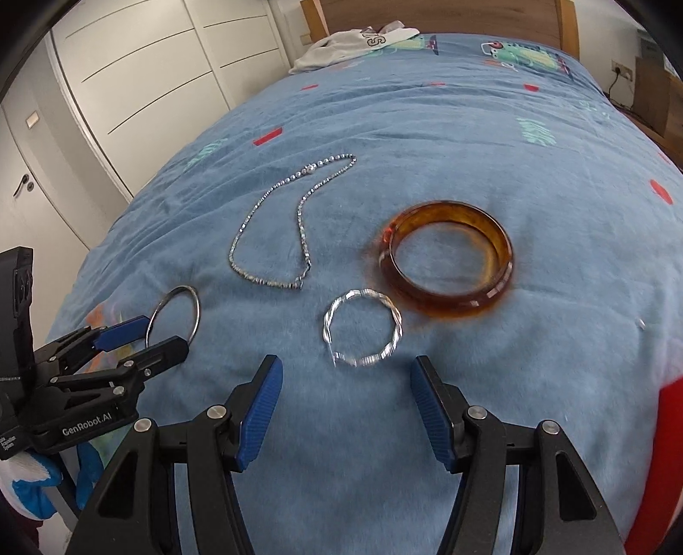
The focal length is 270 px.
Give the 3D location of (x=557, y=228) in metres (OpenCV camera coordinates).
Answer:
(0.140, -0.035, 0.128)

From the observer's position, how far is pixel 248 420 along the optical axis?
0.232 ft

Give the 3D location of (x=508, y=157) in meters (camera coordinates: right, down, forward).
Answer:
(0.147, -0.110, 0.185)

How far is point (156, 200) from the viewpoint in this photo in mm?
355

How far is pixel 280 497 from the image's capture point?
0.287ft

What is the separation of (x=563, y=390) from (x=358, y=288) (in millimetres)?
116

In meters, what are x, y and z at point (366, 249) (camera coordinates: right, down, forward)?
(0.015, -0.017, 0.155)

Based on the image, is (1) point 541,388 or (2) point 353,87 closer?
(1) point 541,388

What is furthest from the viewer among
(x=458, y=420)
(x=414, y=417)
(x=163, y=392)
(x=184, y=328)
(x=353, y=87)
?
(x=353, y=87)

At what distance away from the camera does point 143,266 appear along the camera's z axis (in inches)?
8.94

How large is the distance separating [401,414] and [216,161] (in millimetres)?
397

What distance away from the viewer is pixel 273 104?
0.52m

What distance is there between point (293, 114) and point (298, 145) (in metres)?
0.17

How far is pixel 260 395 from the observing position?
8.6cm

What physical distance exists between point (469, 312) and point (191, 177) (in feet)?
1.32

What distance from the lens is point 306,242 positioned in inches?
6.79

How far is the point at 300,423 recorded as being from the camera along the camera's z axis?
0.352ft

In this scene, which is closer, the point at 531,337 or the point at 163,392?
the point at 531,337

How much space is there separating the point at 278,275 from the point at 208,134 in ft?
2.04

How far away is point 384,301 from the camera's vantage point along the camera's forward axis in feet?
0.43

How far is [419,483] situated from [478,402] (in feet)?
0.14

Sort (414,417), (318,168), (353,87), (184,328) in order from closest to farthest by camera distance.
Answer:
(414,417) → (184,328) → (318,168) → (353,87)

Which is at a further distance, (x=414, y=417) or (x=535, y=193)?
(x=535, y=193)
